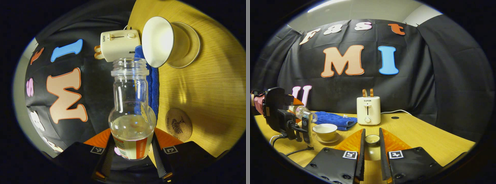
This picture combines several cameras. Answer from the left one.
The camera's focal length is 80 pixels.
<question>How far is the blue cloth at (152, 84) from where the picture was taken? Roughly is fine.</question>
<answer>Approximately 21 cm.</answer>
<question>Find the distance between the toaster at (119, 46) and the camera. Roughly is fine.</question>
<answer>I'd estimate 24 cm.</answer>
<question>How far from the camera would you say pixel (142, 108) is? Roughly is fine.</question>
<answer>Pixel (142, 108) sits about 8 cm away.</answer>
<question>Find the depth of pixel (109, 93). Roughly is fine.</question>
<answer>48 cm or so.</answer>
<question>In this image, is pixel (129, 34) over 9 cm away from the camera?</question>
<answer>Yep</answer>
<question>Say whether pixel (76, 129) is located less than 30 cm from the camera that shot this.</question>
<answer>Nope</answer>
